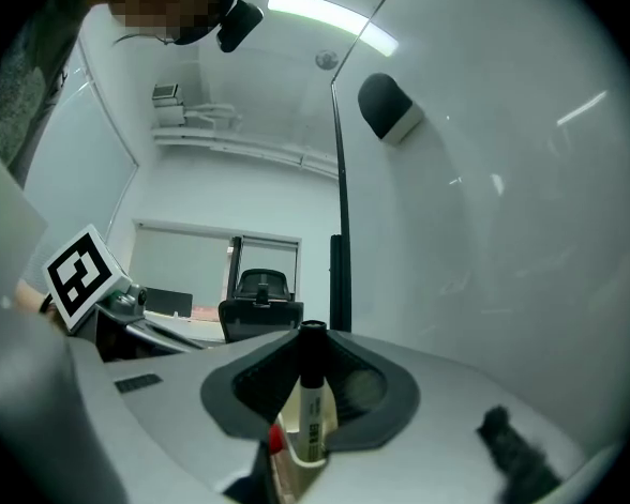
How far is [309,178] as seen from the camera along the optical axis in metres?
2.311

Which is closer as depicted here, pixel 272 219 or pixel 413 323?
pixel 413 323

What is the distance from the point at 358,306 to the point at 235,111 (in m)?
2.571

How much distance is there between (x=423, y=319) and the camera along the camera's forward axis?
10.9 cm

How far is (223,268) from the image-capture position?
1747 mm

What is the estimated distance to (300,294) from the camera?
186.2 cm

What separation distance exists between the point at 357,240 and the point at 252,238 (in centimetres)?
194.2

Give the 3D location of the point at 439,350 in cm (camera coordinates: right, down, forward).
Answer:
(9.1, 7.2, 9.0)

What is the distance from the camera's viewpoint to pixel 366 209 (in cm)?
19.9

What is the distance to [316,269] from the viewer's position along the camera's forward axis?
2.016 meters

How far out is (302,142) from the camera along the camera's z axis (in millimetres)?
2206

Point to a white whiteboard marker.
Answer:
(311,413)

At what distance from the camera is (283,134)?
2.097 metres

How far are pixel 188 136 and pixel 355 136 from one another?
2.501m

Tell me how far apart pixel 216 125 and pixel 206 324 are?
232.1 cm

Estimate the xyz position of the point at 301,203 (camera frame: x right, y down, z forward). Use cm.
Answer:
(-18.3, -66.4, 216.6)

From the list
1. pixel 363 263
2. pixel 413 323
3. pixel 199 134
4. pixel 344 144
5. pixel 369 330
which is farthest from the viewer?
pixel 199 134

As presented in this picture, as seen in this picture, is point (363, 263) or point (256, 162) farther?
point (256, 162)
